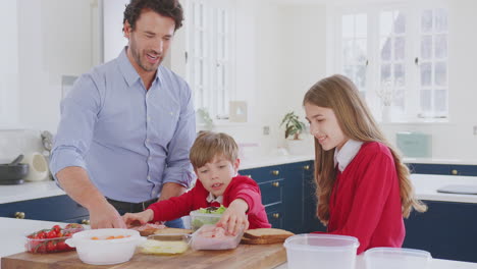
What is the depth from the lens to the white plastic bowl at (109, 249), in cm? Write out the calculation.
Edge pixels: (66, 239), (144, 239)
Real size parallel to the image plane ≈ 18.0 cm
Size in pixels = 144 − 66 = 78 px
Focal length ≈ 590 px
Depth = focal length × real size ÷ size in pixels = 590 × 18.0 ÷ 78 = 136.2 cm
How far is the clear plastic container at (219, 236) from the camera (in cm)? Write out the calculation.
Edge pixels: (191, 237), (242, 237)
Real size parallel to the image plane ≈ 12.9 cm
Size in pixels = 242 − 191 = 51 px
Depth = focal length × real size ÷ size in pixels = 590 × 12.9 ÷ 51 = 149.2 cm
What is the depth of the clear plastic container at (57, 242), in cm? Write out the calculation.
Edge pixels: (25, 246), (82, 229)
Real size parallel to the image plane ≈ 15.2 cm
Size in pixels = √((82 − 25)² + (246 − 229)²) = 59 px
Depth = focal length × real size ÷ size in pixels = 590 × 15.2 ÷ 59 = 152.0 cm
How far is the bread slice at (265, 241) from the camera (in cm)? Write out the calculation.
Edge pixels: (240, 241), (283, 242)
Real size parallel to the image plane ≈ 11.5 cm
Size in pixels = √((283 − 240)² + (242 − 241)²) = 43 px
Depth = focal length × real size ÷ size in pixels = 590 × 11.5 ÷ 43 = 157.8 cm
